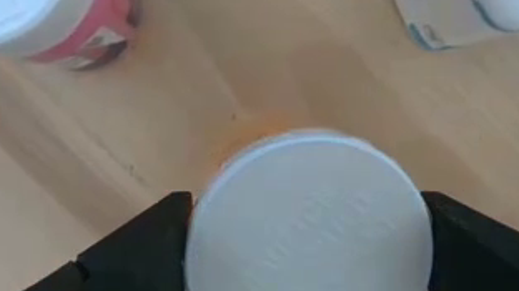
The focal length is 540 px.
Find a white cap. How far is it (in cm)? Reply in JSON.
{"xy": [310, 248], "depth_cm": 9.0}
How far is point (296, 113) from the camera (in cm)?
18.1
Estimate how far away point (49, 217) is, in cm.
32.5
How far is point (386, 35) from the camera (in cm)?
18.2
